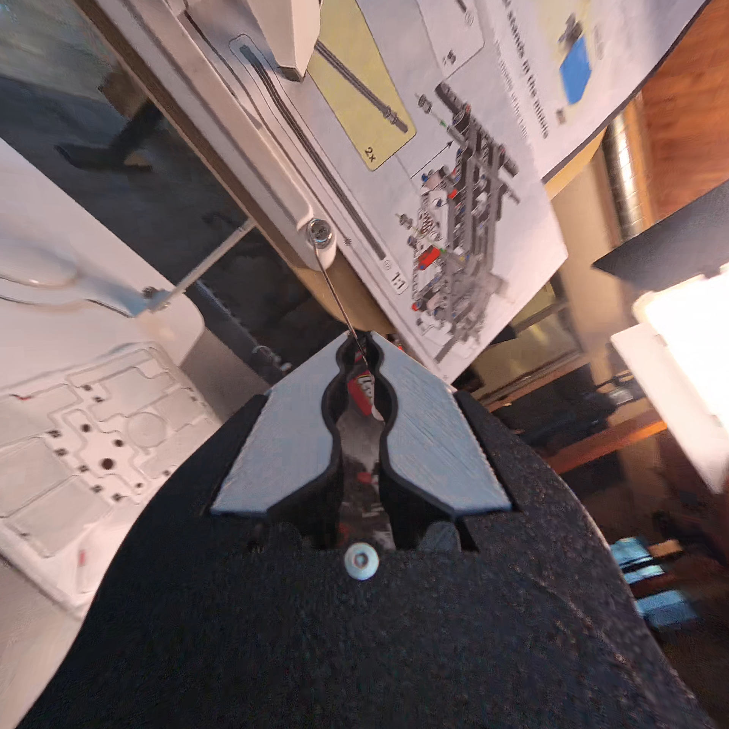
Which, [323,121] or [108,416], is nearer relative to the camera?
[323,121]

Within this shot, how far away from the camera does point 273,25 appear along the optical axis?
8.7cm

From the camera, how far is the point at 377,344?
0.399 feet

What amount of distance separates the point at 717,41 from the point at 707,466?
140.32 inches

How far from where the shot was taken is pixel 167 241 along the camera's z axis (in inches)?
58.48

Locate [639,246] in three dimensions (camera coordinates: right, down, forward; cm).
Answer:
(26.0, -11.2, 28.9)

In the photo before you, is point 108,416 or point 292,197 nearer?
point 292,197

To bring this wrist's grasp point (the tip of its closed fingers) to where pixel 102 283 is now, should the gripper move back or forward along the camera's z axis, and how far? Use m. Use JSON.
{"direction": "forward", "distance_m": 0.063}

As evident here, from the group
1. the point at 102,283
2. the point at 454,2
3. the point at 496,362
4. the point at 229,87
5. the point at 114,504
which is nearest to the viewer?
the point at 229,87

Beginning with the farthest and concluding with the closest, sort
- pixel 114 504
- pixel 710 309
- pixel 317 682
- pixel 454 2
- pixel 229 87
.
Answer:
pixel 710 309, pixel 114 504, pixel 454 2, pixel 229 87, pixel 317 682

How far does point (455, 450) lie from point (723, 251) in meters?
0.360

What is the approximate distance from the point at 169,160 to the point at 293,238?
2.494m

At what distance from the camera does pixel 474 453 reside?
0.076 metres

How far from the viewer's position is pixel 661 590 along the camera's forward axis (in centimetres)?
405.3

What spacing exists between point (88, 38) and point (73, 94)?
0.875m

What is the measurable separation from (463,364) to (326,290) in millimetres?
94

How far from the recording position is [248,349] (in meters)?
1.516

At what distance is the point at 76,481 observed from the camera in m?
0.150

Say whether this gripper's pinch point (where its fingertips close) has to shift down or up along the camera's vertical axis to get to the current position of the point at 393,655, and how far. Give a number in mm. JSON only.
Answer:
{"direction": "down", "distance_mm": 54}

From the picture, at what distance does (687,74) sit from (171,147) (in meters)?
3.868

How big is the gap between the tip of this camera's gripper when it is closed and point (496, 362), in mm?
4802

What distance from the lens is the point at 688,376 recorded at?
0.332m

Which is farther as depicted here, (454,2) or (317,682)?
(454,2)

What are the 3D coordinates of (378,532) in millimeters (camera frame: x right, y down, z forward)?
(11, 134, 244)

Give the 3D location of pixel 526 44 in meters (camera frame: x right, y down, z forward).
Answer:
(0.084, -0.165, 0.158)

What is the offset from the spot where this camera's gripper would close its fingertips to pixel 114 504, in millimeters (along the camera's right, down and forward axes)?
(-129, 87, 5)

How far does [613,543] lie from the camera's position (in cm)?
495.9
